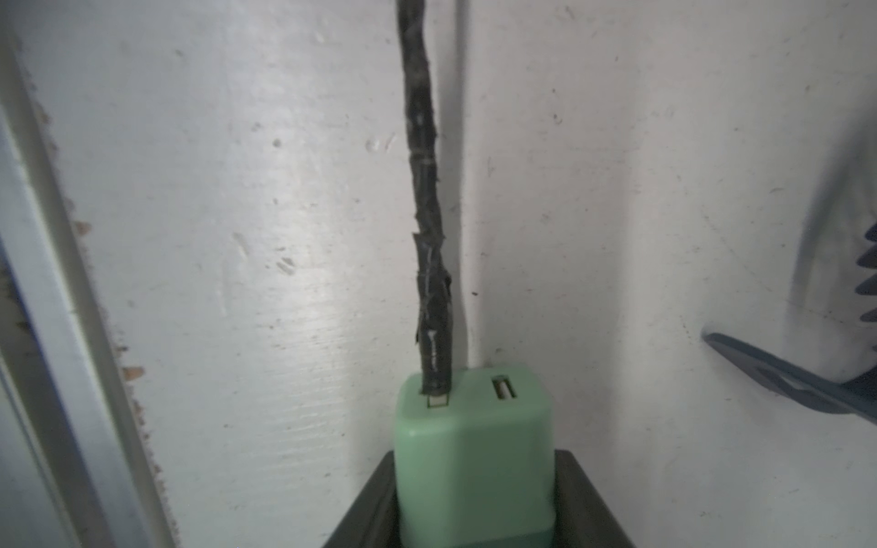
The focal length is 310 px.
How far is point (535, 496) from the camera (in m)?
0.070
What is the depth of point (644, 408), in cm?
11.2
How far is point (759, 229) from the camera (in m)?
0.105
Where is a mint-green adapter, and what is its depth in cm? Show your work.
Pixel: (473, 457)
Endpoints: (394, 457), (553, 457)
Apparent span = 553 − 394 = 159 px
Physical span ≈ 3.7 cm
Depth = focal length × physical span ÷ apparent span = 310 × 3.7 ÷ 159 = 7.2 cm
